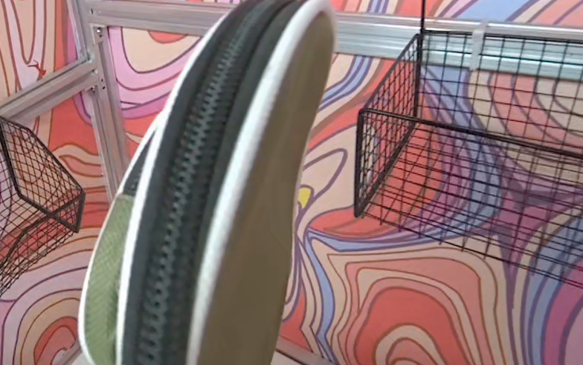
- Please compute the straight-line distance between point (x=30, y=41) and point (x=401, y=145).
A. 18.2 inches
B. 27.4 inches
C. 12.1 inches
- A
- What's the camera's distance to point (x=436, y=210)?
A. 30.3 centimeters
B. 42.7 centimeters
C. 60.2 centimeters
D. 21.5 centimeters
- C
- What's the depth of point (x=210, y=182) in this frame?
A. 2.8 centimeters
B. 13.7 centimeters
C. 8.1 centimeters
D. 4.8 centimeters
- C
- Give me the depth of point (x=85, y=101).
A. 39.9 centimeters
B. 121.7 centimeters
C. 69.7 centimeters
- C
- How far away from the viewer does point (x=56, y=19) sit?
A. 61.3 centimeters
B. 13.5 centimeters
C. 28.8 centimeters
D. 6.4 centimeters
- A
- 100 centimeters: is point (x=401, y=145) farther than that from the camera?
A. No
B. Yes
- A
